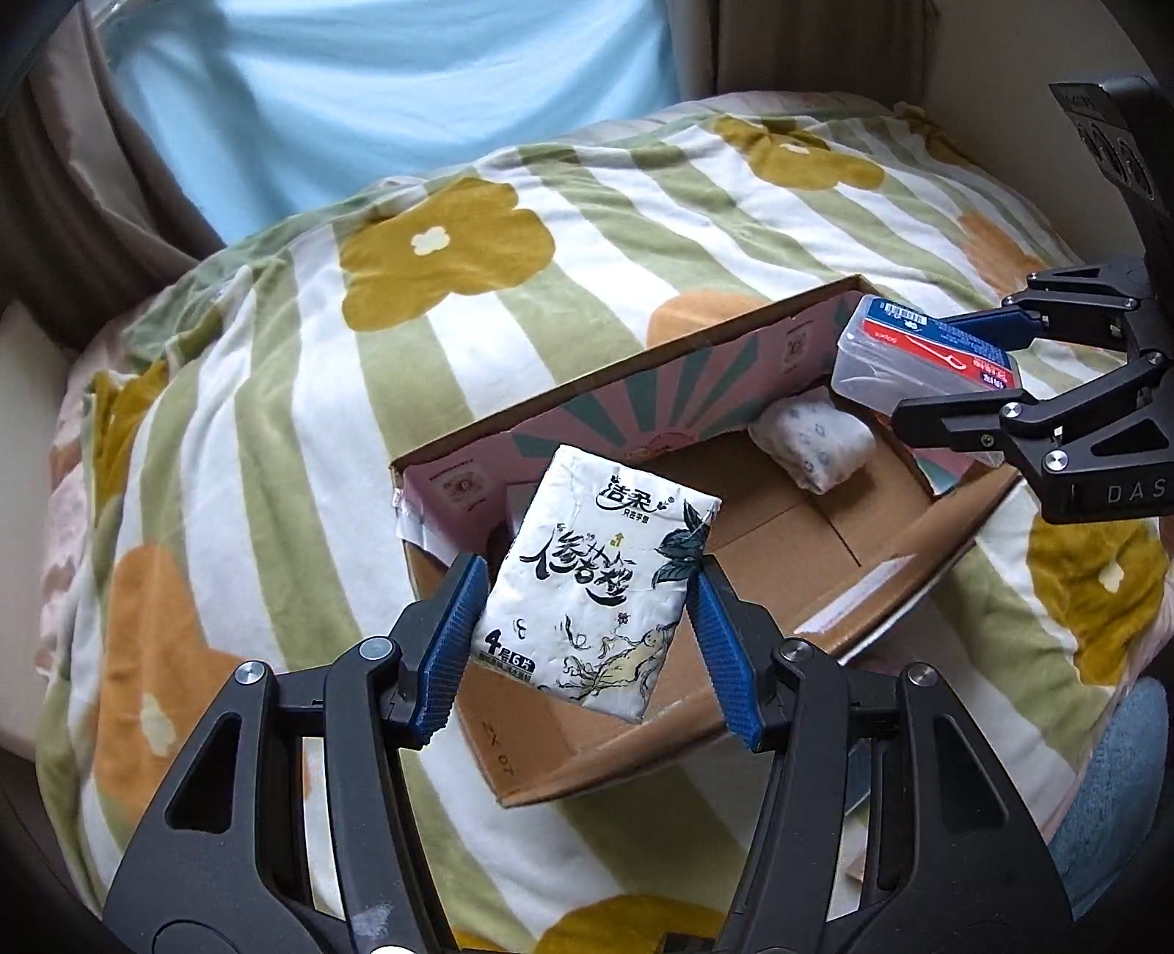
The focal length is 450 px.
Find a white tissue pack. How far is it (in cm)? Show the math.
Pixel: (595, 580)
Opposite edges: (507, 551), (682, 614)
Size in the image = sqrt((682 - 507)^2 + (614 - 551)^2) = 186 px
Physical size: about 4.5 cm
Distance = focal length * physical size / size in the image = 450 * 4.5 / 186 = 10.9 cm
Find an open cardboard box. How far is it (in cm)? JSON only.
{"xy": [742, 368], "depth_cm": 25.9}
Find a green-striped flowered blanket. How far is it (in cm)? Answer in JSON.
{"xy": [294, 412], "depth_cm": 31.5}
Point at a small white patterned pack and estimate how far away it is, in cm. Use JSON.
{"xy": [815, 441], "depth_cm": 25.4}
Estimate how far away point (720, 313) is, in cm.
36.1
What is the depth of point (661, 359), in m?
0.24
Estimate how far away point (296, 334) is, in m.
0.41
